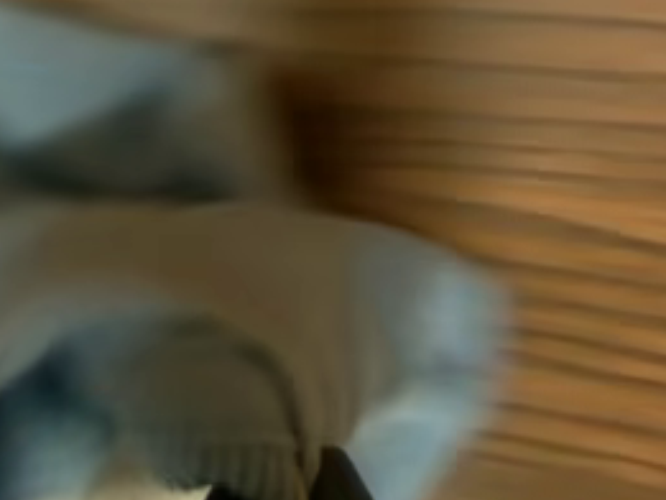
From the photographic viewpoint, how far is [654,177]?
0.142 m

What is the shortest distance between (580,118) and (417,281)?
0.039 m

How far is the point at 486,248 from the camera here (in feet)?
0.480

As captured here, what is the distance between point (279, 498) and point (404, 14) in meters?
0.081

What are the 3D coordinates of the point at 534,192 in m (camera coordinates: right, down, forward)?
(0.034, -0.010, 0.143)

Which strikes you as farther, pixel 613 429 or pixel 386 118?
pixel 613 429

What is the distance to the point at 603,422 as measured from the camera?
0.160 m

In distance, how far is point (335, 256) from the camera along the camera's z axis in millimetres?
143

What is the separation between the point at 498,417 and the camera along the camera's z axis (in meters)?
0.159

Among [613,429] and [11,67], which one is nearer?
[11,67]

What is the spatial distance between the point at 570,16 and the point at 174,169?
2.71 inches

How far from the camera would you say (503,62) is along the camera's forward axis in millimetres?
134

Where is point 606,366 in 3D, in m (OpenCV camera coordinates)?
(0.049, 0.021, 0.155)

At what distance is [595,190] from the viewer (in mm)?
142

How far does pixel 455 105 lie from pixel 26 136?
72 mm

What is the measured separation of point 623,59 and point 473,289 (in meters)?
0.046

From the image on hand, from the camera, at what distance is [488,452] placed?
0.531 ft

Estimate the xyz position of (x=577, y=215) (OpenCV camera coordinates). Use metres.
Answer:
(0.042, -0.006, 0.144)

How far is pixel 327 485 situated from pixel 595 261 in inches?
3.24

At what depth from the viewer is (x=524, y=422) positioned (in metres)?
0.160
